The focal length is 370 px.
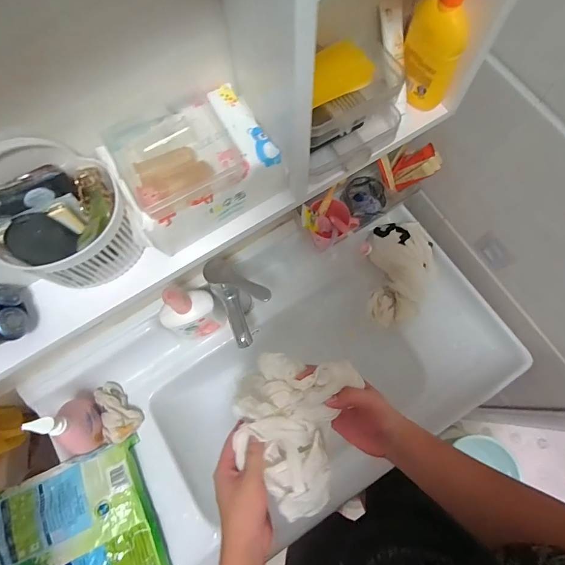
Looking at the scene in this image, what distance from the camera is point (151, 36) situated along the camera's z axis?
0.343 meters

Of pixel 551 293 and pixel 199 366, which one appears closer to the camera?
pixel 551 293

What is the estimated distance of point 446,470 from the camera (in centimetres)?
40.9

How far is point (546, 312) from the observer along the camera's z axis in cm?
61.5

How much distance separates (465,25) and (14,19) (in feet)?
1.298

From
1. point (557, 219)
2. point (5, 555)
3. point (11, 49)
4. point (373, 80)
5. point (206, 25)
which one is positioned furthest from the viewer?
point (5, 555)

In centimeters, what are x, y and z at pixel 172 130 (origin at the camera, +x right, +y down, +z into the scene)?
(-9.9, -13.7, 33.8)

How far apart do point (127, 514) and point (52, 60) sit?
0.637 m

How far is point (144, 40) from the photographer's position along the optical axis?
1.125ft

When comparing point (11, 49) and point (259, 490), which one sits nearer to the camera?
point (11, 49)

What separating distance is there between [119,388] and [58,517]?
21.5cm

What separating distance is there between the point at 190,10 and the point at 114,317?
0.519 meters

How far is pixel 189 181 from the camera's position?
333 mm

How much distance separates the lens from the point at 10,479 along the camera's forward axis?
672 millimetres

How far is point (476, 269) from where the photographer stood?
0.706m

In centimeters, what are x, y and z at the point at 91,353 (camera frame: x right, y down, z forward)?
(-35.2, 13.2, 68.6)

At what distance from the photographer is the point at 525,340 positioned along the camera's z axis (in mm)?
689

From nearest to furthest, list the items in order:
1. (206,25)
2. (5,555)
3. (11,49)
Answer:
(11,49), (206,25), (5,555)

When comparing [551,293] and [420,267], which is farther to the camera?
[420,267]

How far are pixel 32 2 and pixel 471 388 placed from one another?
793 millimetres

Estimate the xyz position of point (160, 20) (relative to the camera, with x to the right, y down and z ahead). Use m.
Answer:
(-0.111, -0.237, 0.338)

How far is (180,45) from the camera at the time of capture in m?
0.353

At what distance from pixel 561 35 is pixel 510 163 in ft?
0.520
